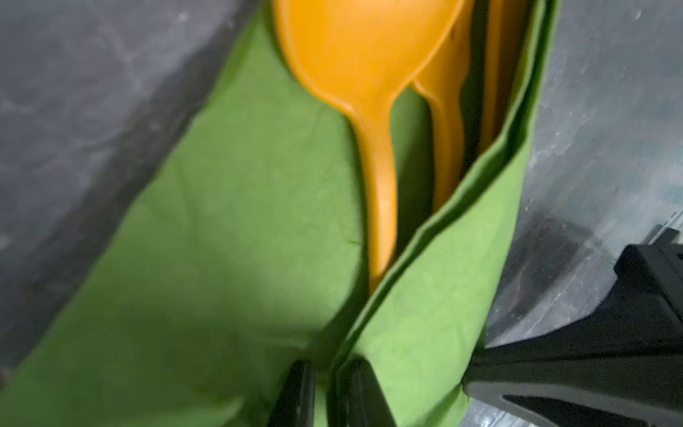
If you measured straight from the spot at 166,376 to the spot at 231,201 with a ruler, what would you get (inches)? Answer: Approximately 1.4 inches.
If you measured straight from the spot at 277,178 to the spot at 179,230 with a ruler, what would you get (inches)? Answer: Approximately 0.8 inches.
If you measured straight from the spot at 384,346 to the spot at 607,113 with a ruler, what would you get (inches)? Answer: Approximately 6.1 inches.
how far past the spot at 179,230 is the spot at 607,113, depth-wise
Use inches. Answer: Roughly 4.1 inches.
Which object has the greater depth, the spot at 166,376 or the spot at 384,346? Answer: My answer is the spot at 384,346.
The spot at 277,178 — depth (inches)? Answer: I'd say 2.7 inches.
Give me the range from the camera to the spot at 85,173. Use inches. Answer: That's 2.0 inches.
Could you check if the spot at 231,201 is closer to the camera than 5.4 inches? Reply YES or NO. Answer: YES
